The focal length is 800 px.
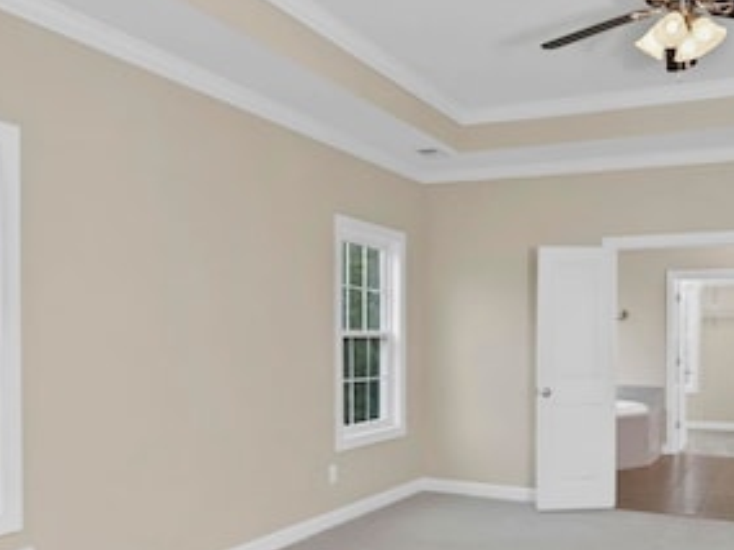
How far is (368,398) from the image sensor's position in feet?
20.0

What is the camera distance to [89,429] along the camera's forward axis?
12.1 ft

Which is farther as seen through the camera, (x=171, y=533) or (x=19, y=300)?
(x=171, y=533)

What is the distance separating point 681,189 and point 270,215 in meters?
3.03

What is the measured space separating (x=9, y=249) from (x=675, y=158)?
4.47 metres

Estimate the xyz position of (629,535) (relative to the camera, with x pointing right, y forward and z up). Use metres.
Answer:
(1.73, 5.01, -1.72)

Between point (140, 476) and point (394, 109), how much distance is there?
260 centimetres

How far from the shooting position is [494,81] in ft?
16.9

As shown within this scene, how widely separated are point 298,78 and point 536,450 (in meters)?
3.40

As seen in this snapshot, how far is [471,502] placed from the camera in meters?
6.13

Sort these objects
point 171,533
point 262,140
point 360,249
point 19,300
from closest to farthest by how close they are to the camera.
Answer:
1. point 19,300
2. point 171,533
3. point 262,140
4. point 360,249

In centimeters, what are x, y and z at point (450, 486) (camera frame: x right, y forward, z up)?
(70, 649, -177)

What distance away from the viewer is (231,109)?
15.3 feet

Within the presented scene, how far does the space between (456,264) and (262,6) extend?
319 cm

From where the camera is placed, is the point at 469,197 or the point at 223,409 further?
the point at 469,197

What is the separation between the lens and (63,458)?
356cm

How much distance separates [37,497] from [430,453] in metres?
3.76

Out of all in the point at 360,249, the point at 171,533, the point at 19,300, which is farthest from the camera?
the point at 360,249

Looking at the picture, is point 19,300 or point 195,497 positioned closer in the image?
point 19,300

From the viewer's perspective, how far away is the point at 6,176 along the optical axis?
3420 mm

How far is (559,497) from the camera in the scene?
19.2 feet

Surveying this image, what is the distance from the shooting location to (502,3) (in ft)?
13.1

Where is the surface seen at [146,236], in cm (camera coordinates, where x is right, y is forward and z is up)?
(-106, 406, 17)
